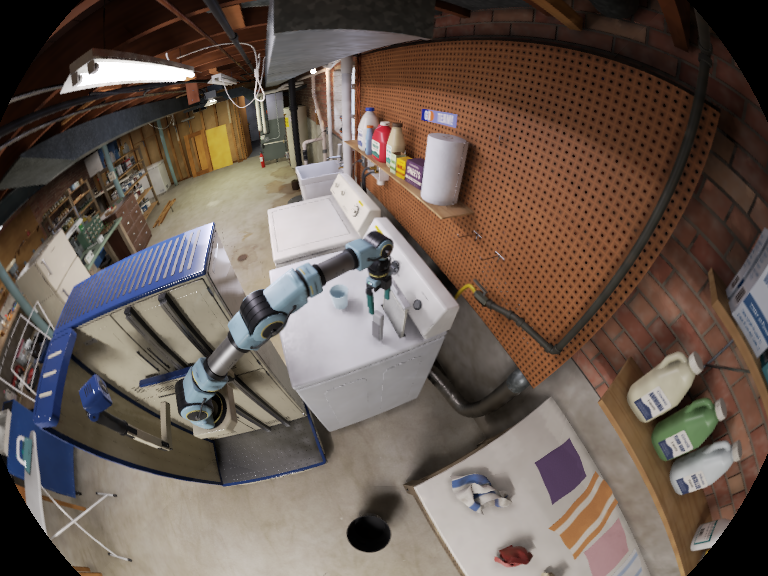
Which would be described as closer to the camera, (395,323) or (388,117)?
(395,323)

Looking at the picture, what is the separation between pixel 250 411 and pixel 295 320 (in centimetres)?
59.9

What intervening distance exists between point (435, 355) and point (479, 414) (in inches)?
20.88

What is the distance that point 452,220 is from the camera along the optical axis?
3.741 ft

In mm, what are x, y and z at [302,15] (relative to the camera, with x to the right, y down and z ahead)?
(-133, -444, 220)

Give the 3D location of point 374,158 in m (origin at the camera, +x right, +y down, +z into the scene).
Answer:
(-0.058, -0.785, 1.391)

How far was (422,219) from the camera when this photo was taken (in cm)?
139.3

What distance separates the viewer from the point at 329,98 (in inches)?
97.33

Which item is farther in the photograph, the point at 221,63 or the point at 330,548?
the point at 221,63

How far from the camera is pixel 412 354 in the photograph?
1.072 metres

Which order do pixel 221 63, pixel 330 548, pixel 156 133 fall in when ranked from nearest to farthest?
1. pixel 330 548
2. pixel 221 63
3. pixel 156 133

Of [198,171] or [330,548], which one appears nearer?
[330,548]

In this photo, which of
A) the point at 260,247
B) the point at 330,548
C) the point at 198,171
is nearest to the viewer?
the point at 330,548

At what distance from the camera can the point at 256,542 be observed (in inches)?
34.80

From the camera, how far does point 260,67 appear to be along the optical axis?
2.199 m

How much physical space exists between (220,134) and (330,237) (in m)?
6.371

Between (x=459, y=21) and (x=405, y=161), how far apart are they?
0.792m

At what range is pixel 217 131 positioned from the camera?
15.378 ft

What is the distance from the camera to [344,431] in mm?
1545

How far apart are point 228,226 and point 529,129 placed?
3908 mm

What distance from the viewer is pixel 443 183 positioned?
0.918 metres

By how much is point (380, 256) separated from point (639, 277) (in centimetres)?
71.9

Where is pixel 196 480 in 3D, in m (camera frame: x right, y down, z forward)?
(-1.025, 1.052, 0.811)
